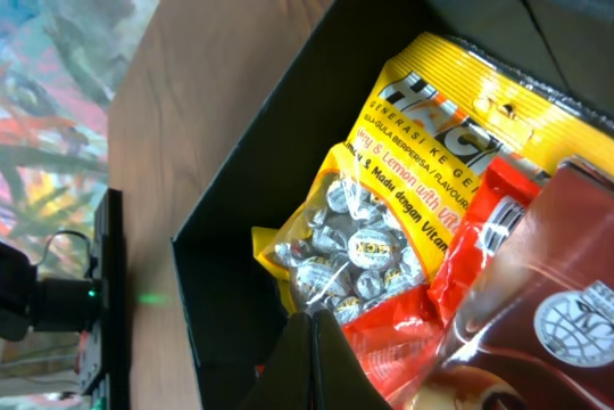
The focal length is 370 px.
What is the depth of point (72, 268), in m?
1.347
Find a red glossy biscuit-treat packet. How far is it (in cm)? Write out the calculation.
Position in the image: (506, 194)
Edges: (432, 298), (519, 171)
Span in pixels = sqrt((519 - 432)**2 + (298 - 171)**2) = 154 px
True span ~ 5.4 cm
Depth = focal length * true span / span in pixels = 370 * 5.4 / 154 = 13.0 cm
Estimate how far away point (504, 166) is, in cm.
13.0
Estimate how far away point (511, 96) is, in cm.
15.0
